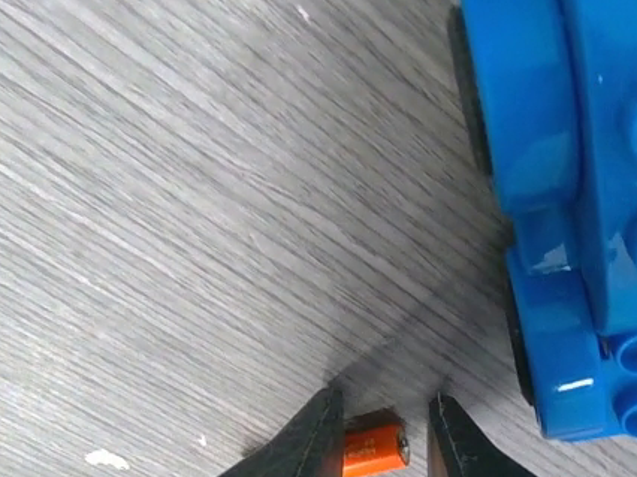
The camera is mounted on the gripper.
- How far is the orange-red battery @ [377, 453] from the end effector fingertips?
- I estimate 1.3 centimetres.
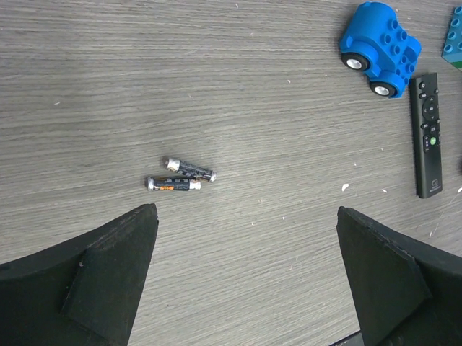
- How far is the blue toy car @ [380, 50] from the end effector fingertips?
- I estimate 23.0 centimetres.
